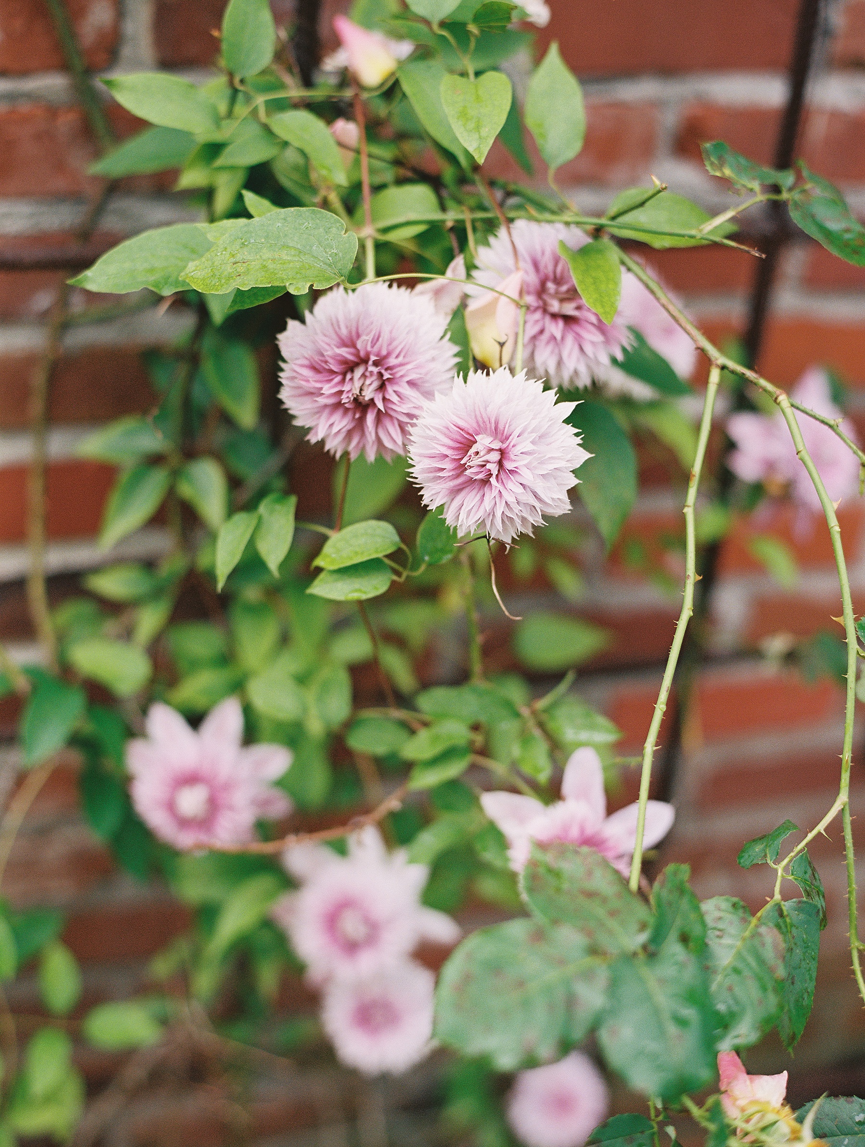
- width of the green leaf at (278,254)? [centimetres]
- 3.2cm.
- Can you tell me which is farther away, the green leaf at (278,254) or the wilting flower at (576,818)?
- The wilting flower.
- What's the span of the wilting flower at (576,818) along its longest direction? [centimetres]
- 8.7cm.
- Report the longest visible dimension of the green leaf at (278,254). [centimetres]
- 6.7cm.
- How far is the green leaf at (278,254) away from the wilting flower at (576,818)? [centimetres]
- 28.0cm.
